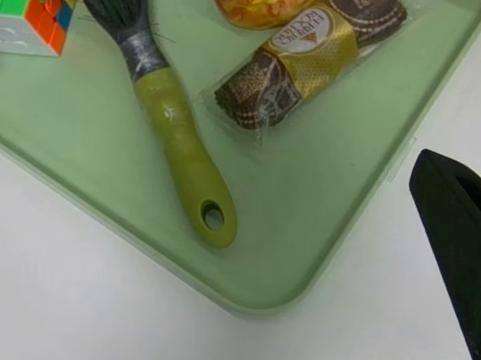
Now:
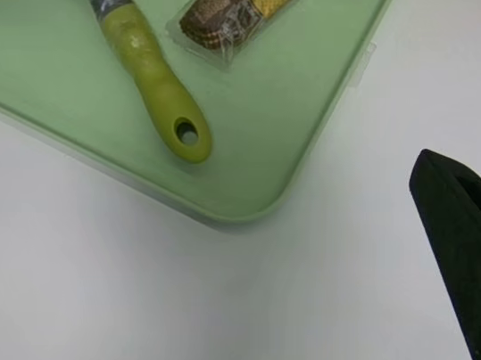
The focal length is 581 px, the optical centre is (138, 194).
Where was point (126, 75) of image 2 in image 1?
[155, 139]
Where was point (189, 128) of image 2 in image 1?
[215, 209]
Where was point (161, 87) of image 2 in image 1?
[190, 164]
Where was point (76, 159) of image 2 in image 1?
[97, 221]
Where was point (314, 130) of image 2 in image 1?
[344, 223]
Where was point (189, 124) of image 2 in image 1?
[216, 206]
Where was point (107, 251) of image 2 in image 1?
[121, 323]
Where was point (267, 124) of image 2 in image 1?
[296, 210]
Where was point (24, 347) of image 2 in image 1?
out of view
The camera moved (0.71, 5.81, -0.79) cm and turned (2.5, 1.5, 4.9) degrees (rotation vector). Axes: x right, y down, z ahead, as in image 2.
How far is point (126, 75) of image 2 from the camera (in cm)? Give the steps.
In image 1: (155, 139)
Lens distortion: small
Corrected for the turn = (155, 139) rotated by (-2.5, -1.5, -4.9) degrees = (136, 164)
Shift in y = 164 - 75 = 89 px
Pixels from centre = 164 - 194 = -30 px
Depth = (focal length × move down - pixels from centre × move ahead) / shift = (581 × 5.81 - (-30) × (-0.79)) / 89 = (3375.61 - 23.7) / 89 = 3351.91 / 89 = 37.7 cm
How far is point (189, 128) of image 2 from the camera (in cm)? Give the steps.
In image 1: (215, 209)
Lens distortion: small
Corrected for the turn = (215, 209) rotated by (-2.5, -1.5, -4.9) degrees = (202, 228)
Shift in y = 228 - 128 = 100 px
Pixels from centre = 228 - 194 = 34 px
Depth = (focal length × move down - pixels from centre × move ahead) / shift = (581 × 5.81 - 34 × (-0.79)) / 100 = (3375.61 - (-26.86)) / 100 = 3402.47 / 100 = 34.0 cm
